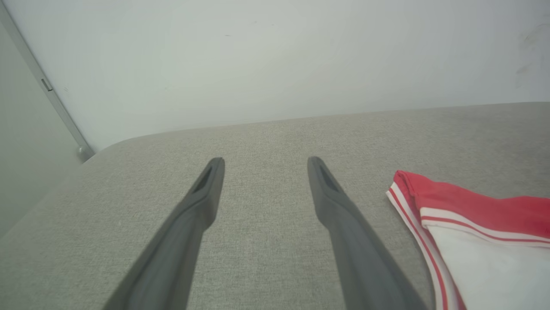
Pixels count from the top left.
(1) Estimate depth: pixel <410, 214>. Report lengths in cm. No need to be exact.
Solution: 20
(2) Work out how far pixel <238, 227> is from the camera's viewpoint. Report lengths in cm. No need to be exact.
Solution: 22
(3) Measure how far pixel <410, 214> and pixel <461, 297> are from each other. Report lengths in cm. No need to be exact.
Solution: 7
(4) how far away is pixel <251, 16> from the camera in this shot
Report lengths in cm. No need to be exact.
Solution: 51
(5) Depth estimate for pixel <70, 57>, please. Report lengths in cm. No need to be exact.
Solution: 56
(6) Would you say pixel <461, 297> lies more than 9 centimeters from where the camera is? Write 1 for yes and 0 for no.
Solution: 1
